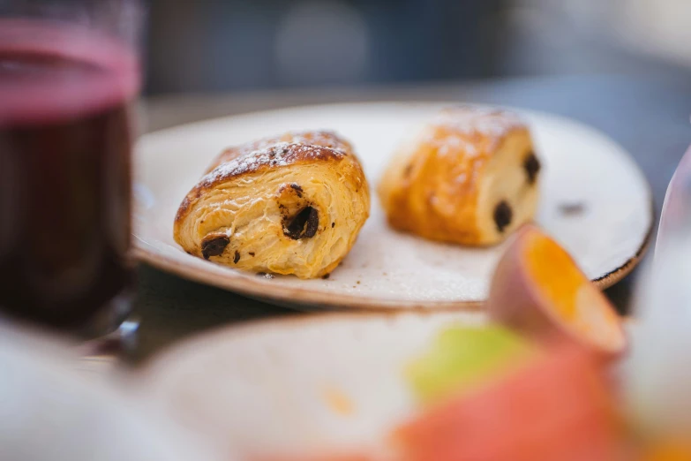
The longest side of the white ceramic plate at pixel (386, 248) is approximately 189 millimetres.
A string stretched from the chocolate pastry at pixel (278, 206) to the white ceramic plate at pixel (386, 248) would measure 52 millimetres.
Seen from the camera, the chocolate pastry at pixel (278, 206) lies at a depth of 340 millimetres.
